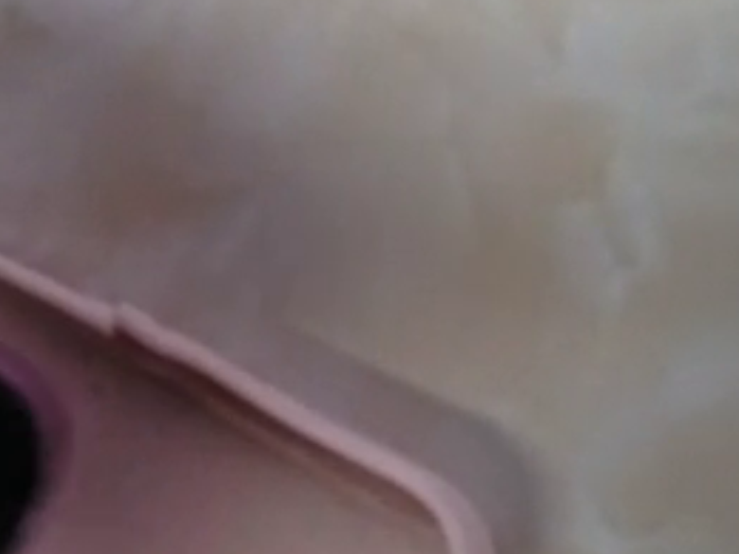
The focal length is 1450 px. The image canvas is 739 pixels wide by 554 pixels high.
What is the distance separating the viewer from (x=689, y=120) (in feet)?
0.610

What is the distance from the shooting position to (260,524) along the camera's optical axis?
194mm

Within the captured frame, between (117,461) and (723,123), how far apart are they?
0.095 metres

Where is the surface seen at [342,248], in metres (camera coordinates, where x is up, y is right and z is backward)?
(0.004, -0.004, -0.200)

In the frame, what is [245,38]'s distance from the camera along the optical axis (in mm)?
214

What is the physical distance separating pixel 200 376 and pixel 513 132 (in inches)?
2.16

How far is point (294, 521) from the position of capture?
7.56 inches

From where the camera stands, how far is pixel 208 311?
0.673 feet

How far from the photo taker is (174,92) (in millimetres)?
217

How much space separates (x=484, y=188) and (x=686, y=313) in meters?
0.032

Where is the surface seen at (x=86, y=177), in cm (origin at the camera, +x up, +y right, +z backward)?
(1.5, -4.3, -21.9)

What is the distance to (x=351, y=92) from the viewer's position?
20.5 centimetres

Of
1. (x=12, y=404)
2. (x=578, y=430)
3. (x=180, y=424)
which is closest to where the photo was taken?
(x=12, y=404)

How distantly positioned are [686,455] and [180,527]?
0.070 meters

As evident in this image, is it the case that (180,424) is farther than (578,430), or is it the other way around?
(180,424)

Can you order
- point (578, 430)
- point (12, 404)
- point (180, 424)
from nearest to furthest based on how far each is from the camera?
point (12, 404)
point (578, 430)
point (180, 424)

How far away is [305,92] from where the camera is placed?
208 millimetres

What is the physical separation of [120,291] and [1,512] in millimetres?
71

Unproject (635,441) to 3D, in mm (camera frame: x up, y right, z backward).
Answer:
(-20, 33, -178)

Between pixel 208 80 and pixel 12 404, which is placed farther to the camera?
pixel 208 80

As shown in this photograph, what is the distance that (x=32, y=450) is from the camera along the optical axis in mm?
144

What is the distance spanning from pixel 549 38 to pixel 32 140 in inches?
3.30
